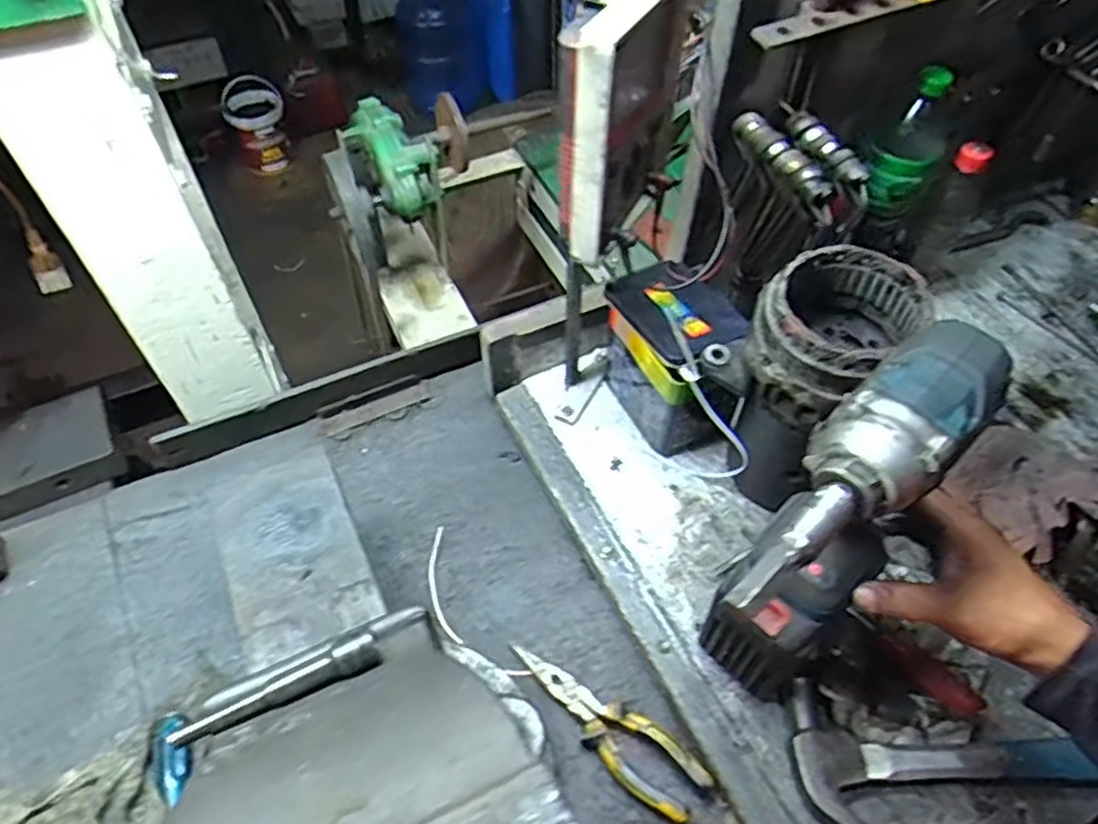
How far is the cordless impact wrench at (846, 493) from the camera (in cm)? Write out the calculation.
Edge pixels: (971, 324), (728, 674)
True span across the view: about 25.6 cm
Span in pixels = sqrt((971 - 728)^2 + (674 - 324)^2) = 426 px
Focal length: about 730 px
Depth = focal length * true span / span in pixels = 730 * 25.6 / 426 = 43.9 cm
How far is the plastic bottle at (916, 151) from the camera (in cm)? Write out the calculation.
Edge pixels: (955, 79), (869, 206)
True span across the view: about 14.8 cm
Span in pixels = sqrt((955 - 869)^2 + (206 - 79)^2) = 153 px
Depth = focal length * true span / span in pixels = 730 * 14.8 / 153 = 70.6 cm
